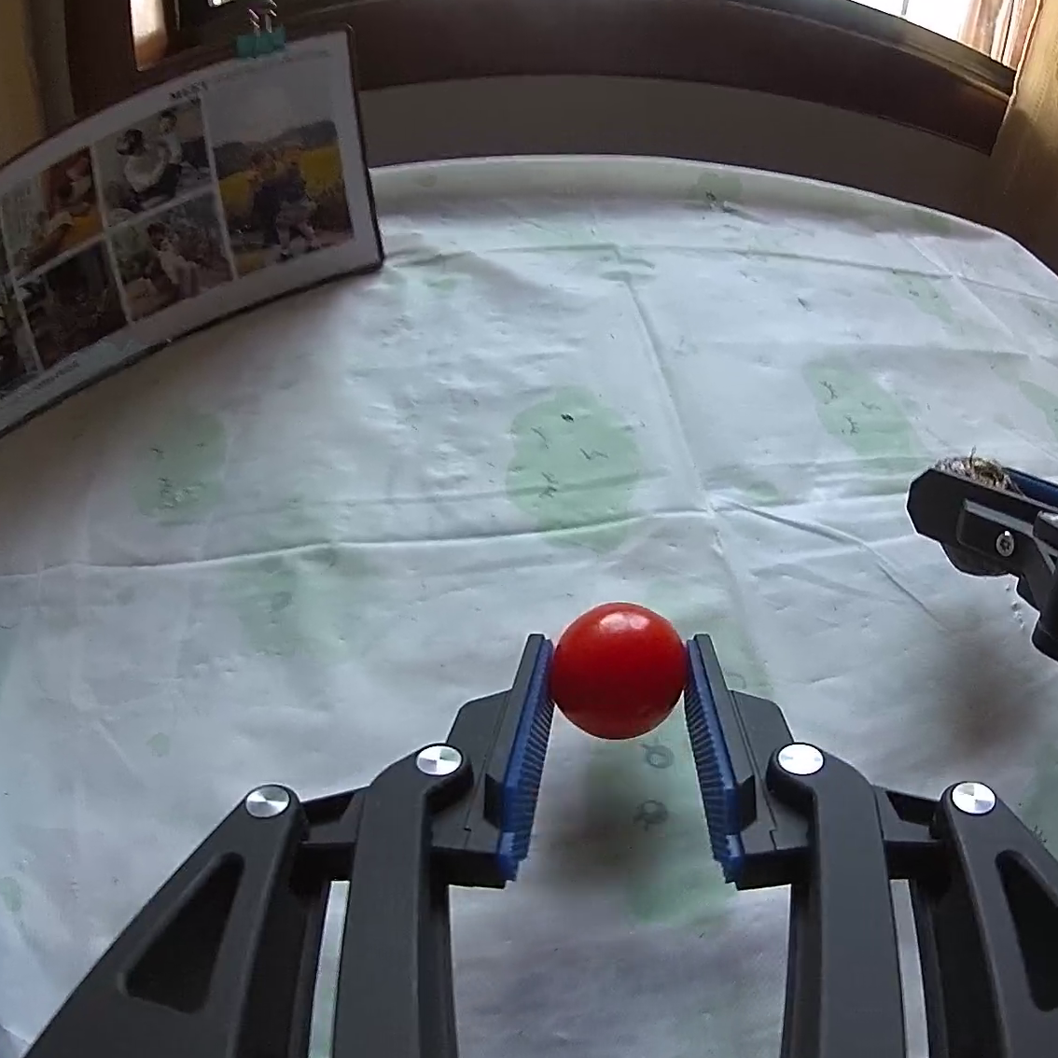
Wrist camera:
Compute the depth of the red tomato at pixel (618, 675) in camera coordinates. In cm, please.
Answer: 10.6
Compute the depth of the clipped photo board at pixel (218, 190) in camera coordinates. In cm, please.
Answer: 20.4
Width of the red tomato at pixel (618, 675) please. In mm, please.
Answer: 26
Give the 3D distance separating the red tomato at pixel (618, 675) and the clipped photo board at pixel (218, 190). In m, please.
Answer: 0.295
